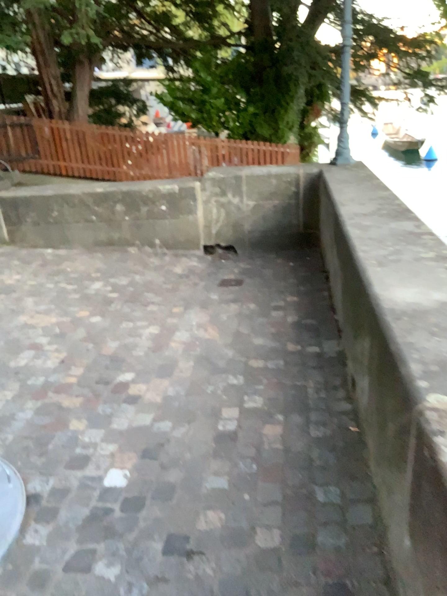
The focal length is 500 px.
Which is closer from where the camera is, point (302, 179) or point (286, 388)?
point (286, 388)

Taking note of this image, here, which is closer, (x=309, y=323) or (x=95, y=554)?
(x=95, y=554)

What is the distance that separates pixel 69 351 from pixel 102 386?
21.0 inches

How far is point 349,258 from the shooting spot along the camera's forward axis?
235cm

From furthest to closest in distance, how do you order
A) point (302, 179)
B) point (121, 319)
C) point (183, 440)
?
point (302, 179), point (121, 319), point (183, 440)

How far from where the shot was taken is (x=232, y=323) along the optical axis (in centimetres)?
343

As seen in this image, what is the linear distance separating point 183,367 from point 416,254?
141 cm

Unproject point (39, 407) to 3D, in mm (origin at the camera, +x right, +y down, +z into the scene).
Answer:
(-936, 594, 2566)

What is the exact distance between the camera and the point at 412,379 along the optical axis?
1.32m

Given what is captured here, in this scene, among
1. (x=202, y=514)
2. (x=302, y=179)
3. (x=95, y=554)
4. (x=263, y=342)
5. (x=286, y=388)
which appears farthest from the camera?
(x=302, y=179)

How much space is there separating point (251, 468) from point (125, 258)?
10.8 ft

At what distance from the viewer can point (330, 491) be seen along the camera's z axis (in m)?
1.89

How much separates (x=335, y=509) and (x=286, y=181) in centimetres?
366

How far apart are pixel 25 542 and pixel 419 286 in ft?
5.60

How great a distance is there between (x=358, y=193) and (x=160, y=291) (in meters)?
1.71

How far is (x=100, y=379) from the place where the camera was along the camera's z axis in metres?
2.82

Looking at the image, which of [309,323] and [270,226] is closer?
[309,323]

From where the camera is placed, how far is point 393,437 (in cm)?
167

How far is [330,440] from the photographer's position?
219cm

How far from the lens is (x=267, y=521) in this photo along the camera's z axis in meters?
1.77

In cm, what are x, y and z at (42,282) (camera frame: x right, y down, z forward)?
(-157, -8, 436)

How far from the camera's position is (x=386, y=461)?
1651mm

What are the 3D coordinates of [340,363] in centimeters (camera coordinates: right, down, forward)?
(67, 41, 285)
